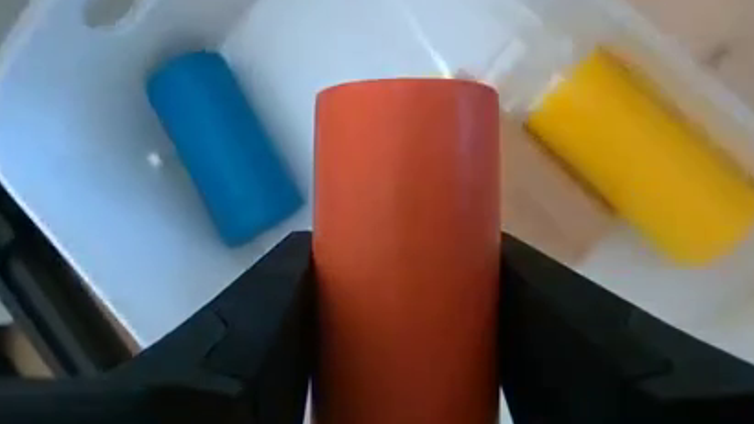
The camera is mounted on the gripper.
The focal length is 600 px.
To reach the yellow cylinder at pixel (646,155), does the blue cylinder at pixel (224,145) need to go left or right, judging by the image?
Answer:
right
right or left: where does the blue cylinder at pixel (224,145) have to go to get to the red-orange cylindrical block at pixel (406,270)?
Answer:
right
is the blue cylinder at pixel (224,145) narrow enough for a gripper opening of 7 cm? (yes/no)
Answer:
yes
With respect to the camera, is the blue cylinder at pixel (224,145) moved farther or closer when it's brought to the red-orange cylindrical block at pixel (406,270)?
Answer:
closer
